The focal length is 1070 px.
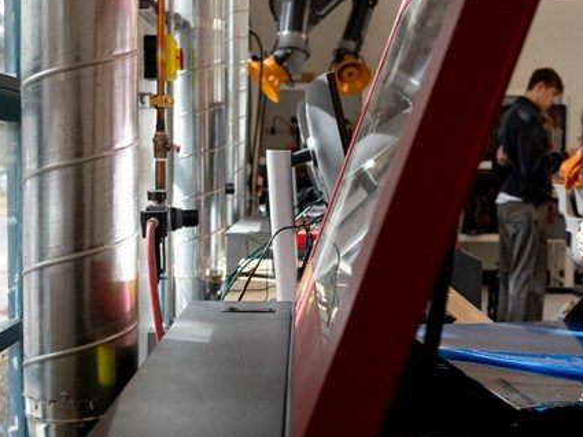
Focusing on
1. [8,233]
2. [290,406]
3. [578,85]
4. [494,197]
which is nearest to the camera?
[290,406]

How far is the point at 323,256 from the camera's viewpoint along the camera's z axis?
897mm

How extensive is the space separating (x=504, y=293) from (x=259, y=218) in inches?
71.9

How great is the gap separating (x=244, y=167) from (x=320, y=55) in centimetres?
553

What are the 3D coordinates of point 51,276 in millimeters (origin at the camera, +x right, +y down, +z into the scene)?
(-313, 76, 1474)

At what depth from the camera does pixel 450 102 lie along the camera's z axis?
47 cm

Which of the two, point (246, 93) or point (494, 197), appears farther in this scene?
point (494, 197)

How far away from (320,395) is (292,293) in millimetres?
1386

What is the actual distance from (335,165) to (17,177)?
1.15 meters

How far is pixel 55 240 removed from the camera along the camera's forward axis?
1.47m

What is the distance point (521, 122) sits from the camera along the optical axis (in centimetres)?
616

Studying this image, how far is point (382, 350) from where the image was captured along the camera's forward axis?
1.61ft

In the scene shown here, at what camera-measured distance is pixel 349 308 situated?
50 centimetres

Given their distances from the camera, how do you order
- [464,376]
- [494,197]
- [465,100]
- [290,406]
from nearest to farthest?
[465,100] → [290,406] → [464,376] → [494,197]

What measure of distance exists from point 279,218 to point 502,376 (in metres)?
1.21

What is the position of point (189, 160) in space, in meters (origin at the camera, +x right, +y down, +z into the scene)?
(-0.33, -0.19, 3.63)

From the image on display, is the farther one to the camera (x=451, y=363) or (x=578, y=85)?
(x=578, y=85)

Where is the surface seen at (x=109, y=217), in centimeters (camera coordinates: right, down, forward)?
(-24, 0, 148)

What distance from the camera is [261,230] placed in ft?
13.9

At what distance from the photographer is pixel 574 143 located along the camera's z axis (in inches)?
458

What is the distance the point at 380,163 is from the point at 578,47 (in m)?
11.3

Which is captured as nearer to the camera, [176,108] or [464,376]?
[464,376]

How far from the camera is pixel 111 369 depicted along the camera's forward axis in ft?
4.96
